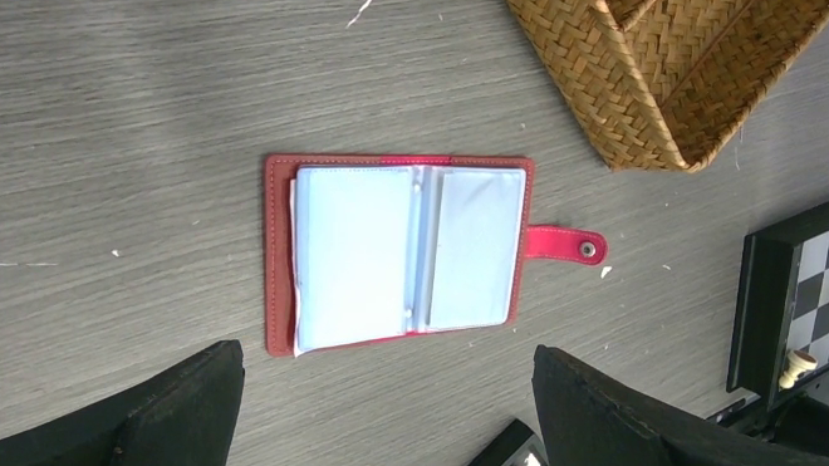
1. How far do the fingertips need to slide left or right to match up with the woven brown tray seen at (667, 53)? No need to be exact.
Right 178 millimeters.
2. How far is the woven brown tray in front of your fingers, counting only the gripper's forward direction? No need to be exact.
251 millimeters.
